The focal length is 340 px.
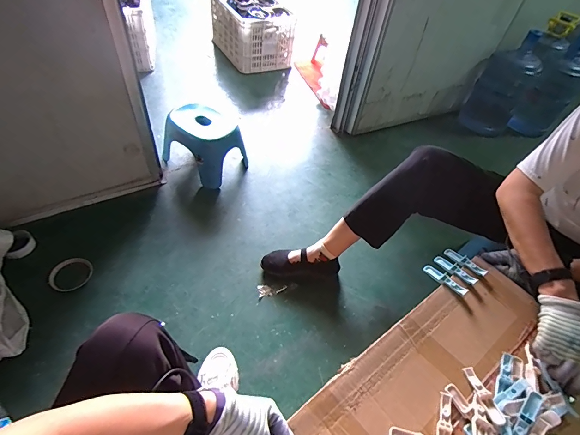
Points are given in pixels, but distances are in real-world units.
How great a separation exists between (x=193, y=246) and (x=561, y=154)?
0.982 metres

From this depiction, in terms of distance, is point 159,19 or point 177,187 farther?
point 159,19

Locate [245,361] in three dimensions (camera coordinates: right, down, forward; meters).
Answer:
(-0.116, 0.381, 0.902)

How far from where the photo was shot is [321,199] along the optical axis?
49.50 inches

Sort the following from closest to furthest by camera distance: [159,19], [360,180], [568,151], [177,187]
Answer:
[568,151] < [177,187] < [360,180] < [159,19]

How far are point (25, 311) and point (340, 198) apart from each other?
1014mm

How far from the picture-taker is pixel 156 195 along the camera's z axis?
117.0 cm

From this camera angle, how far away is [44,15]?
24.96 inches

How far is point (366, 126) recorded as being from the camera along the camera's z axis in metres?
1.509

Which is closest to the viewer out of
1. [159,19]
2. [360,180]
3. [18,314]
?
[18,314]

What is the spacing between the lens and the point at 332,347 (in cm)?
94.3

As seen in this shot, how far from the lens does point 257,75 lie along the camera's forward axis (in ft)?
5.404

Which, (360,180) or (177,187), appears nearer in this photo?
(177,187)

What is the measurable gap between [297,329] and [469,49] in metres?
1.412

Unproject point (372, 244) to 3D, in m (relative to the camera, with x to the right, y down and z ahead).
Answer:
(0.246, 0.079, 1.001)

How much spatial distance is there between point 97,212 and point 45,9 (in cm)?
62.5

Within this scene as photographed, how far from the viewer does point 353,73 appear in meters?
1.322

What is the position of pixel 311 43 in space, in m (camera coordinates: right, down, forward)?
(0.108, -0.886, 1.731)

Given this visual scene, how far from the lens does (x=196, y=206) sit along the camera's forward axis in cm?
118.6

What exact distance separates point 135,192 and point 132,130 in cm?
23.5

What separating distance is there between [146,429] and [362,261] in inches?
32.75

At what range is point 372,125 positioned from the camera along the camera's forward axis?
152.3 centimetres

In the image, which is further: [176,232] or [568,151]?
[176,232]
